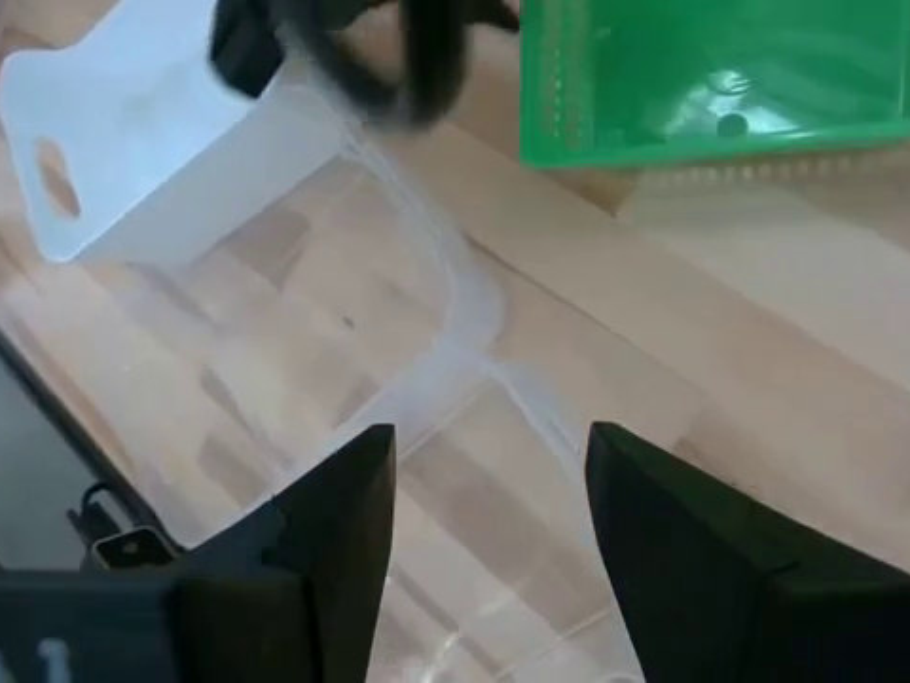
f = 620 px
The green basket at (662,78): does the gripper go up or down in its camera picture to point straight at it? Tell me briefly.
Up from the camera's view.
Question for the scene: gripper goes 10 in ahead in its facing direction — is the green basket still beyond it?
No.
Side offset from my fingertips to the green basket (inches)? Tell me briefly.
3.5 in right, roughly.
